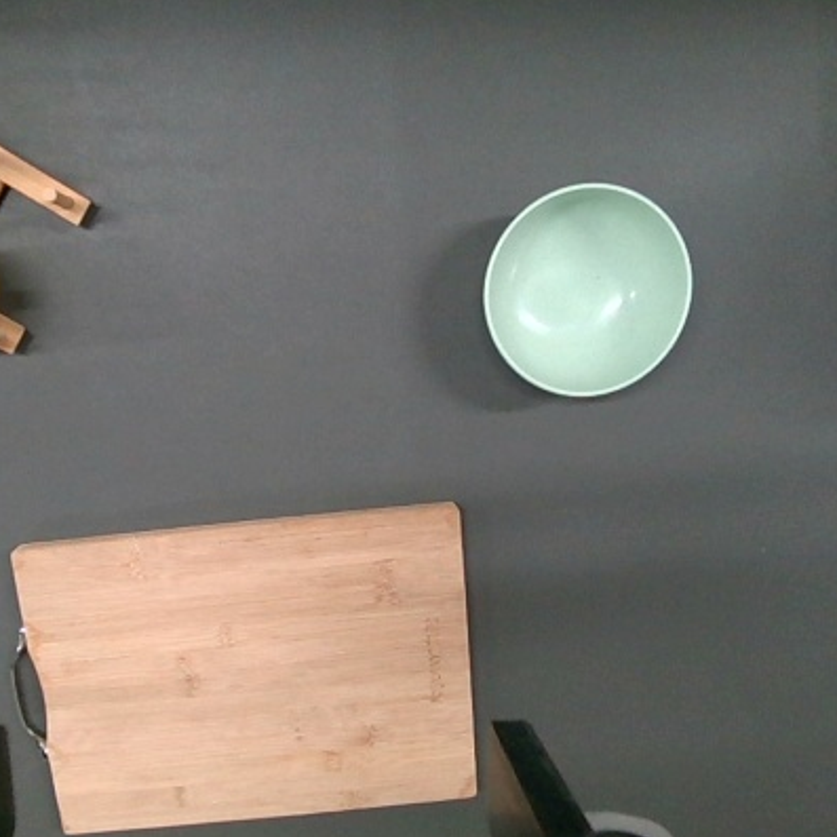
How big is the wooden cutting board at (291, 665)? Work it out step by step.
Real size ≈ 32.4 cm
Endpoints: (42, 690), (466, 649)
Size in pixels = √((466 − 42)² + (690 − 649)²) = 426 px
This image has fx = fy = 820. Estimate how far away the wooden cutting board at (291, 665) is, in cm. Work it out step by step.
Depth = focal length × real size ÷ size in pixels = 820 × 32.4 ÷ 426 = 62.4 cm
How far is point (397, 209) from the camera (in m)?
0.57
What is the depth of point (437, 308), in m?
0.58
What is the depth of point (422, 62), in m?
0.55
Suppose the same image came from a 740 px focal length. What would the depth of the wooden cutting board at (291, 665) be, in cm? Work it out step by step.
Depth = focal length × real size ÷ size in pixels = 740 × 32.4 ÷ 426 = 56.3 cm
